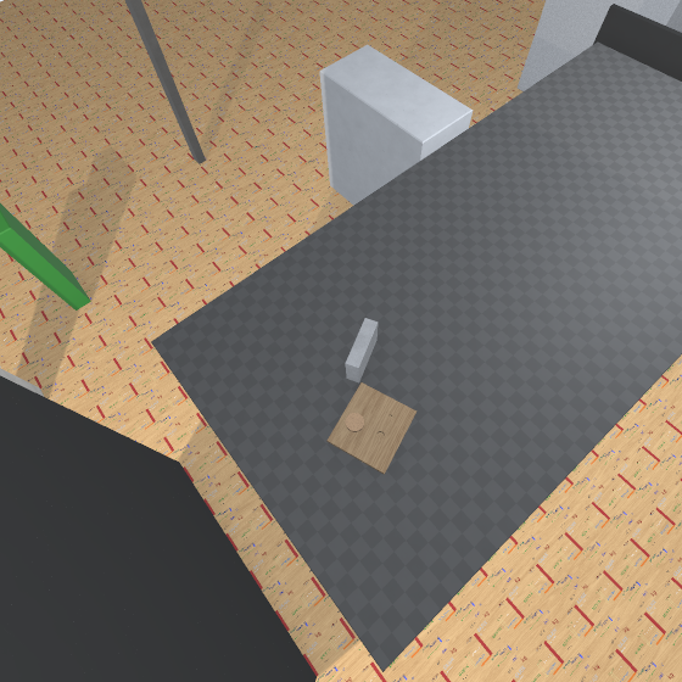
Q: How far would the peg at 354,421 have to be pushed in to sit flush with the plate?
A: 0.9 centimetres.
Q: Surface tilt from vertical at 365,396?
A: 90°.
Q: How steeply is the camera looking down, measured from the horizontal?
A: 63°.
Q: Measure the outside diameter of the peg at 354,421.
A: 4.0 centimetres.
